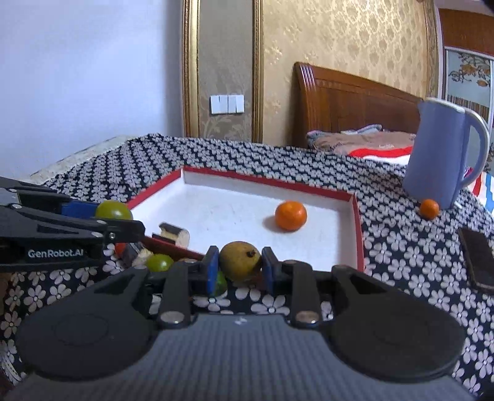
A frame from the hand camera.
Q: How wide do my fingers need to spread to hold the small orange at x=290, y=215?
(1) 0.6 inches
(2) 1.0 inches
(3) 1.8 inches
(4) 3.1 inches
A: (3) 1.8 inches
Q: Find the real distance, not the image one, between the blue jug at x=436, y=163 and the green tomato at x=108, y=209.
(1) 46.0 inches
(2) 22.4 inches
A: (2) 22.4 inches
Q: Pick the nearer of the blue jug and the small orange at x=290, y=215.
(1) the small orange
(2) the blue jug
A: (1) the small orange
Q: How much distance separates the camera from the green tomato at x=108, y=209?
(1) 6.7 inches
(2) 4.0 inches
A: (1) 6.7 inches
